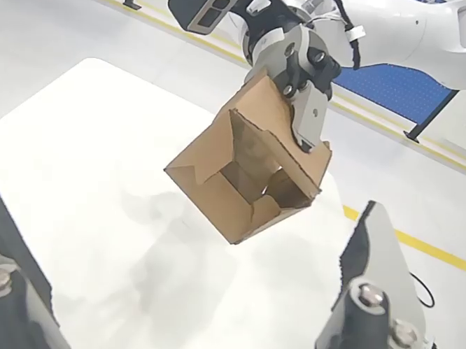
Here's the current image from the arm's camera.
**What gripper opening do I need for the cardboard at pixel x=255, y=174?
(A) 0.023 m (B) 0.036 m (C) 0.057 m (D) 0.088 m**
D

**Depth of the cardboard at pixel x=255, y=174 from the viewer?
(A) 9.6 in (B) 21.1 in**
A

